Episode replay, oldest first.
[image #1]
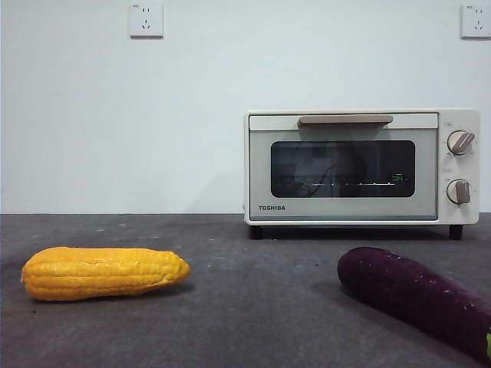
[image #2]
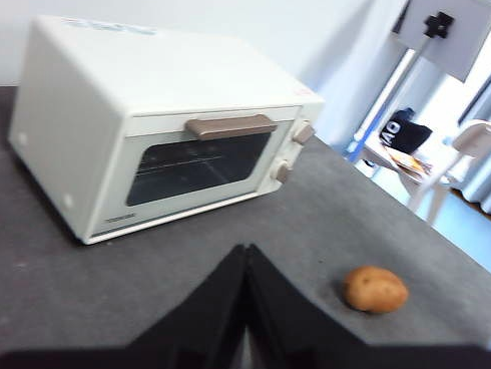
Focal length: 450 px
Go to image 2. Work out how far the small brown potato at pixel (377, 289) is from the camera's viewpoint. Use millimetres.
roughly 625 mm
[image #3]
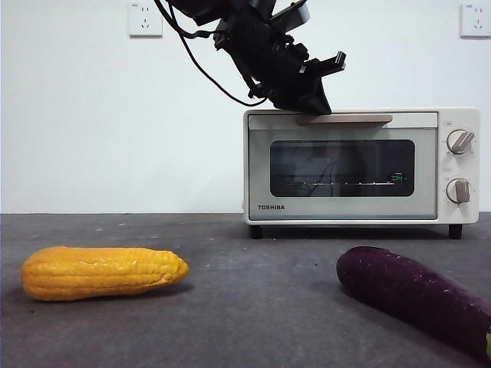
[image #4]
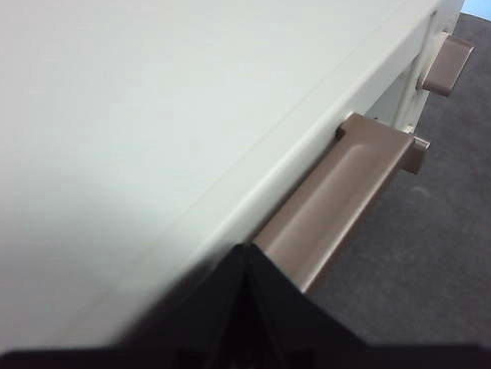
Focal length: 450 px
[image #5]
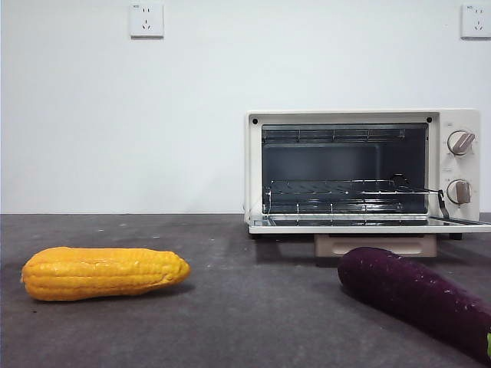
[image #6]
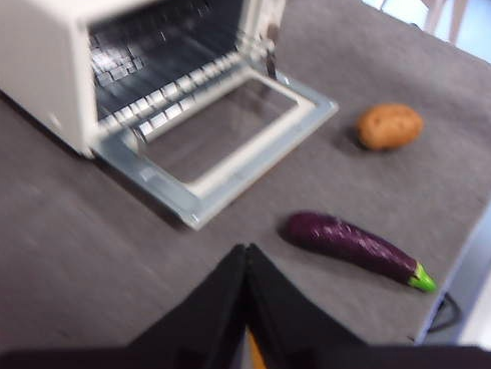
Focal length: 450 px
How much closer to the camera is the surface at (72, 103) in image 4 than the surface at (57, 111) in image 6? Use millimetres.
324 mm
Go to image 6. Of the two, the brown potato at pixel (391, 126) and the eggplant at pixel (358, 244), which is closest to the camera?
the eggplant
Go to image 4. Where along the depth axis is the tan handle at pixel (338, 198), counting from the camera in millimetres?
roughly 157 mm
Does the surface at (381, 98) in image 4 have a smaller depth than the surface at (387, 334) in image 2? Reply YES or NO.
YES
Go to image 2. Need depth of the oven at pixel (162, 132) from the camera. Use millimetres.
roughly 471 mm
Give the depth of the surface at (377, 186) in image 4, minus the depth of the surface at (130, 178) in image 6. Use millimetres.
-319 mm
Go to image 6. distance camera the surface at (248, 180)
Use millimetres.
roughly 501 mm
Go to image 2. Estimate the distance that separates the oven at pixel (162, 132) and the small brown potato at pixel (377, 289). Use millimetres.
roughly 364 mm
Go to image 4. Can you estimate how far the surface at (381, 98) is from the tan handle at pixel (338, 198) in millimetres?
roughly 95 mm
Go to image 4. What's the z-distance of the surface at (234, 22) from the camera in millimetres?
roughly 200 mm
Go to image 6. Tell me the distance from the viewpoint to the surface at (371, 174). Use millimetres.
roughly 605 mm
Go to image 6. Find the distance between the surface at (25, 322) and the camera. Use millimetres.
roughly 413 mm
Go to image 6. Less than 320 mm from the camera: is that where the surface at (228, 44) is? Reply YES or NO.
NO
